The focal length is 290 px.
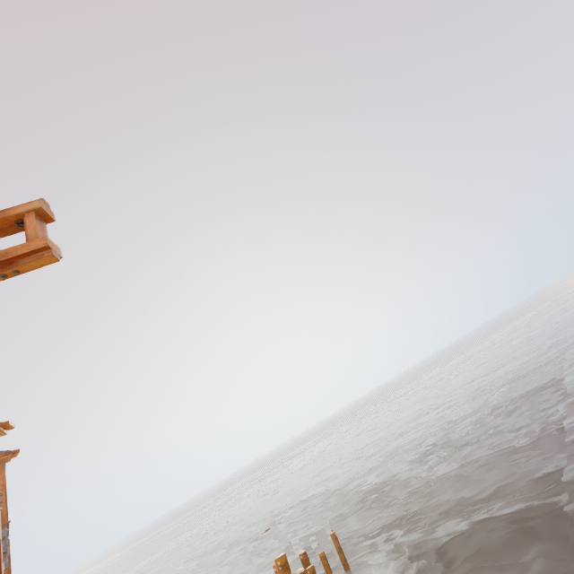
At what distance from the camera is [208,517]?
59719 millimetres

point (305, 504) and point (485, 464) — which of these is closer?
point (485, 464)

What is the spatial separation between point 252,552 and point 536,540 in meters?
19.4

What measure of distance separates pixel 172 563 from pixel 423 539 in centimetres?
3670

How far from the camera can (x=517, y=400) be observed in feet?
60.8

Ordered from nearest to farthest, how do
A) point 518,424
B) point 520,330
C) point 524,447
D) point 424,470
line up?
point 524,447 < point 518,424 < point 424,470 < point 520,330

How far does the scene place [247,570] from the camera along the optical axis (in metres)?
16.9

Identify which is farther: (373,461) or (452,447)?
(373,461)

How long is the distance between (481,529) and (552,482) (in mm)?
2742

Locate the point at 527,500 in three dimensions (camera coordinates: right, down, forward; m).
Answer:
(7.49, 6.63, 8.93)

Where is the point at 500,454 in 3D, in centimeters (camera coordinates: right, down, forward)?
(954, 746, 1280)

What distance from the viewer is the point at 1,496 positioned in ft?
17.6

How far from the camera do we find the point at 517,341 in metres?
46.6

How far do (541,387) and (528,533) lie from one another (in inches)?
563

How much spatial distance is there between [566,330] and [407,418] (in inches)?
785

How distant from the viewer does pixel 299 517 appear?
70.7 ft

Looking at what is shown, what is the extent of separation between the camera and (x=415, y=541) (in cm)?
1022

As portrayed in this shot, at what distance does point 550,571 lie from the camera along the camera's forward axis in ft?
20.7

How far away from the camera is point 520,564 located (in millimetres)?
6898

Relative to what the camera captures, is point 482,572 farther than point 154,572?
No

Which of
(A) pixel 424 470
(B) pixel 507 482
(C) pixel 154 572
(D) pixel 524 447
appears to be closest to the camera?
(B) pixel 507 482

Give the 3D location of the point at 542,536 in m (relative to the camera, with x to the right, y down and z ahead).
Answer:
(6.50, 6.36, 7.31)

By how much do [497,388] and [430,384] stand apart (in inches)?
1567
